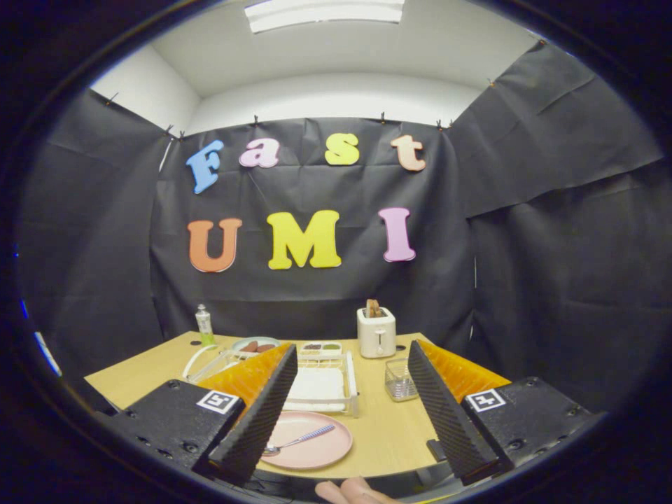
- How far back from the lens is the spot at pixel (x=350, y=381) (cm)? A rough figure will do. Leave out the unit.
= 39
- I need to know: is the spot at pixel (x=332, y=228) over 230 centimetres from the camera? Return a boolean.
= False
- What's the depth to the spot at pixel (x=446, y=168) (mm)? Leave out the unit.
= 1143
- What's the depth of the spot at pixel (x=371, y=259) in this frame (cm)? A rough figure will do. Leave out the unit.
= 107
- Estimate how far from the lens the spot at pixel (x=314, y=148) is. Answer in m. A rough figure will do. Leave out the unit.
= 1.11
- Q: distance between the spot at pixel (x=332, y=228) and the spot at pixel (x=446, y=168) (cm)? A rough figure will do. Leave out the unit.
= 81
